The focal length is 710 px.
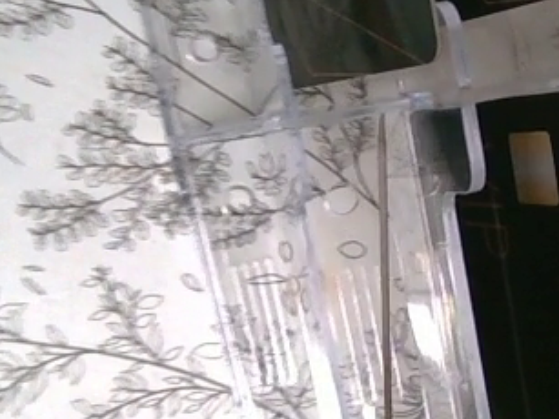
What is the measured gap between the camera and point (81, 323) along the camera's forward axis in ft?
0.592

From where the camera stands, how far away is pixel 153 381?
0.182 meters

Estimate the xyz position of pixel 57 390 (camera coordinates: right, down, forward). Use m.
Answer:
(-0.054, 0.045, 0.184)

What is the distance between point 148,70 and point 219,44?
0.017 metres

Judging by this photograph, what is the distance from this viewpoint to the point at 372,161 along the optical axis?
0.169 metres

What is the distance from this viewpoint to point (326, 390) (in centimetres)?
18.0

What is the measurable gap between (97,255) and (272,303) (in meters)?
0.043

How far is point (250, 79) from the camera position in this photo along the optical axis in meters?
0.168

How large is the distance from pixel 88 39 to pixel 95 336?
0.232 feet

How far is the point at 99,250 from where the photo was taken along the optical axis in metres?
0.177

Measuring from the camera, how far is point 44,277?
0.587 feet

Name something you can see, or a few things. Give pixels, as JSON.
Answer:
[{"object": "clear slotted tray", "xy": [321, 281]}]

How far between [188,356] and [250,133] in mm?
57

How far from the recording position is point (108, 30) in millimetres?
168

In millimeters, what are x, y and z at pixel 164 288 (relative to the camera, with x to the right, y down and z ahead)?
(-27, 19, 178)
